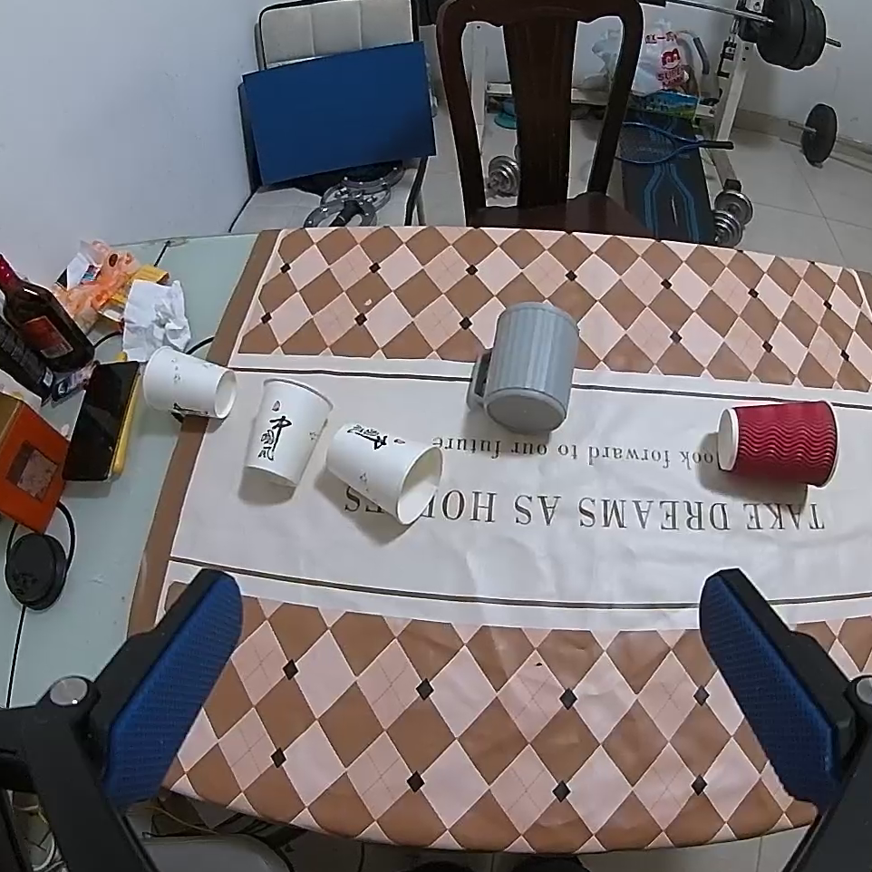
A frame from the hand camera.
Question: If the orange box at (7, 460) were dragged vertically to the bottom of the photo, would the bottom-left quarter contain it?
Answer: yes

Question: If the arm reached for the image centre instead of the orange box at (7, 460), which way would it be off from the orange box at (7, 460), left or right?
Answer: right

